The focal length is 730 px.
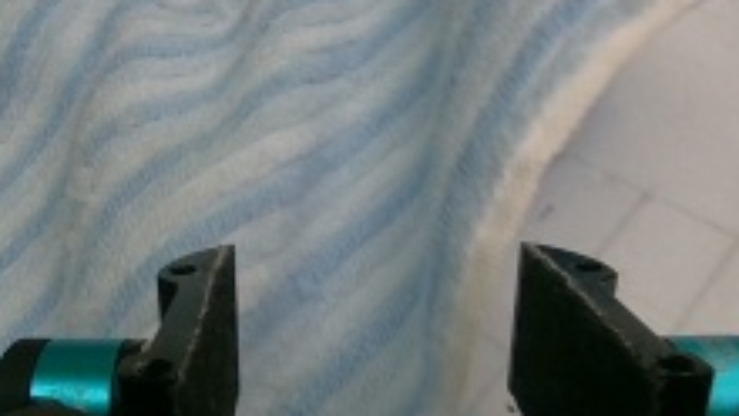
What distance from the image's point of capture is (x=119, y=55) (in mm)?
197

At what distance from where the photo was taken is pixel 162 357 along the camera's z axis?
7.4 cm

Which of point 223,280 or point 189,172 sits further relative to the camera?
point 189,172

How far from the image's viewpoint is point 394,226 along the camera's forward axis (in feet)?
0.509

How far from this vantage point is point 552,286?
0.093 m

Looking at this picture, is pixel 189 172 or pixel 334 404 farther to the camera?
pixel 189 172

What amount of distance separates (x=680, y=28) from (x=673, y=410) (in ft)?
0.464

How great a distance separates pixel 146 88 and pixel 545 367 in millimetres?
133

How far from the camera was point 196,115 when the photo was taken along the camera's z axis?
7.09 inches

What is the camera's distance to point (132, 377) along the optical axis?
0.070m

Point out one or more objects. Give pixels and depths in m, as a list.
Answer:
- towel (8, 92): 0.191 m

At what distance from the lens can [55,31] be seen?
0.206 meters

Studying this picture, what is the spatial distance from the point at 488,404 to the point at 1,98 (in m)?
0.148

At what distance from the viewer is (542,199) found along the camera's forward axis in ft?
0.517

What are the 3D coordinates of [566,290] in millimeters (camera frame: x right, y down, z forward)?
(23, 10, 89)

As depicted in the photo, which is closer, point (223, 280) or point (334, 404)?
point (223, 280)

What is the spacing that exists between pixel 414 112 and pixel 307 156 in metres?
0.027

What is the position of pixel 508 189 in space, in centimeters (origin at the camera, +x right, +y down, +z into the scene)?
(2.6, -0.3, 14.0)
